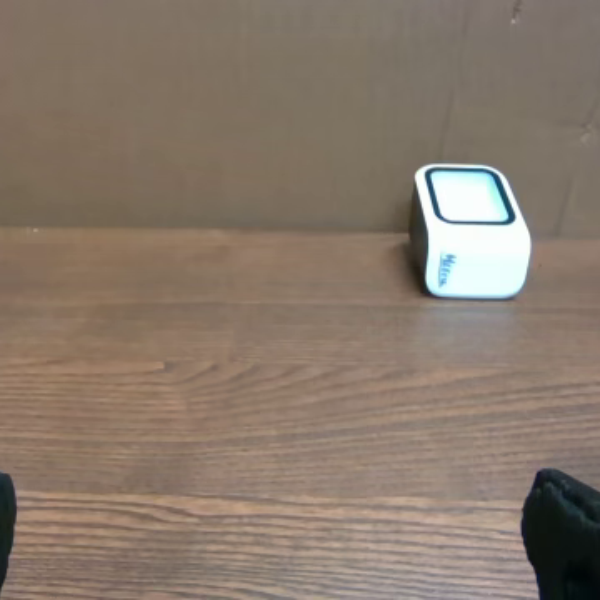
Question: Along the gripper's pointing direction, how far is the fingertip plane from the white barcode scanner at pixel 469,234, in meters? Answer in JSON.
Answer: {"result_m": 0.379}

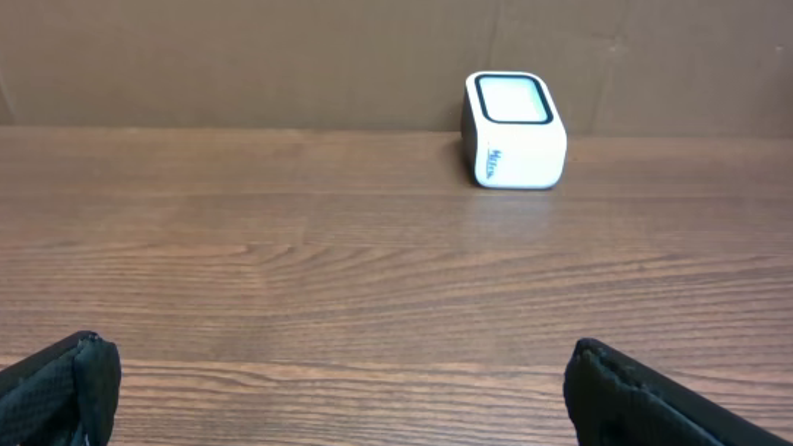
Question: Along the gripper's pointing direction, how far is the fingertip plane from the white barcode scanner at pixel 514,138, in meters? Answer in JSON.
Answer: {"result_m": 0.376}

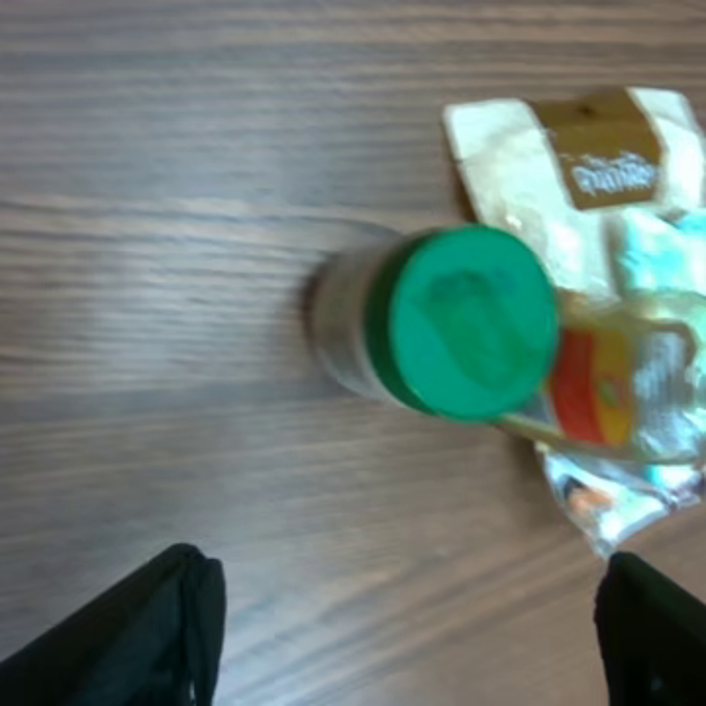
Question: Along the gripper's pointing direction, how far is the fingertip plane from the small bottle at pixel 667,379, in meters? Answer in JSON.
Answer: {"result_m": 0.101}

